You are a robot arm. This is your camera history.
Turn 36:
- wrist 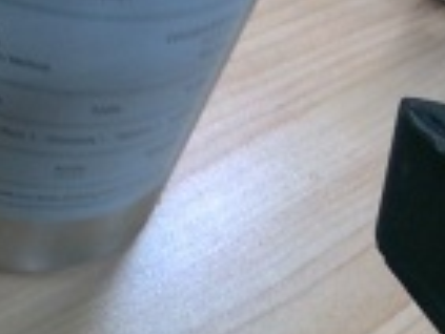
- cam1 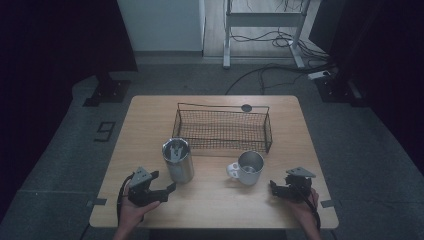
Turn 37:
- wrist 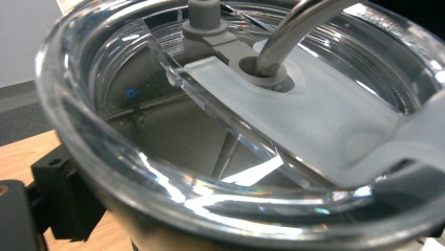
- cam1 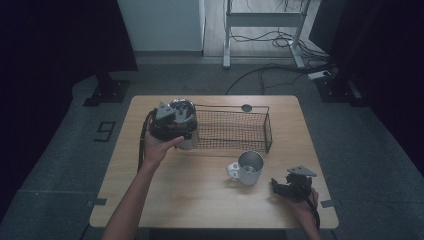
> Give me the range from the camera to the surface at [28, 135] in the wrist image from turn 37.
119.1 cm
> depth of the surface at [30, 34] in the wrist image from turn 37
127.7 cm
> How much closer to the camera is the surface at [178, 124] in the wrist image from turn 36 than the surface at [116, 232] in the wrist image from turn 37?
12.7 cm
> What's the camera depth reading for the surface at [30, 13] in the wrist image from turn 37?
121.8 cm
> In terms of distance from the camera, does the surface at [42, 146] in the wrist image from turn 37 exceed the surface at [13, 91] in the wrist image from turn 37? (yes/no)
No
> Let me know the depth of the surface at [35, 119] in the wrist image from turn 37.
127.9 cm
